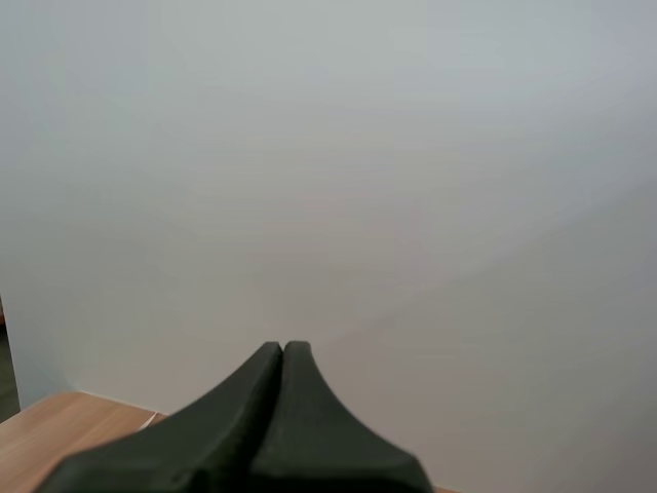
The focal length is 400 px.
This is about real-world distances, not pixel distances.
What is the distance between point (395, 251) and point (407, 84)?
8.33 inches

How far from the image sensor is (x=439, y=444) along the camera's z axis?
59.5 cm

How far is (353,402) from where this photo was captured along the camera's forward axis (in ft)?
2.014

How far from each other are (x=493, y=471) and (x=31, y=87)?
924 mm

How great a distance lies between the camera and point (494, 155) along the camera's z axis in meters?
0.482

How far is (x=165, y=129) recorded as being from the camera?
581 millimetres

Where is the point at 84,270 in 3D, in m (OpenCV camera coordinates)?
(-0.428, 0.035, 0.686)

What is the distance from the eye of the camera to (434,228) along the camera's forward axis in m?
0.521

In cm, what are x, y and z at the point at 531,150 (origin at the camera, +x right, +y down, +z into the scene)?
(23.9, -12.0, 47.2)

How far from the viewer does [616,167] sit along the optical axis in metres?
0.455

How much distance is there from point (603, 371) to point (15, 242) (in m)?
0.961

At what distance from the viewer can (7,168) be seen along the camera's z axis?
2.217ft

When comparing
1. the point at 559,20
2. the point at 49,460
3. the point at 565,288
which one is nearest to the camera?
the point at 559,20

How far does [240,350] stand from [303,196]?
0.904 feet

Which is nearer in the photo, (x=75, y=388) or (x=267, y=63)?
(x=267, y=63)

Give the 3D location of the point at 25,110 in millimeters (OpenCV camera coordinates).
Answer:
(-494, -227, 636)

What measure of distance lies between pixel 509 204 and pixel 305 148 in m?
0.272

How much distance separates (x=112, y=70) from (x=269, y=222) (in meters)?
0.324

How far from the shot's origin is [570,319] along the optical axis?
506mm

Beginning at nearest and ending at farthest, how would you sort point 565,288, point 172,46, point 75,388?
point 565,288 < point 172,46 < point 75,388

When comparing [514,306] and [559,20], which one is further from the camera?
[514,306]

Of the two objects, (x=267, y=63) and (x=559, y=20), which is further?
(x=267, y=63)

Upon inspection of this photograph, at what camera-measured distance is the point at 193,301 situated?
0.643 meters
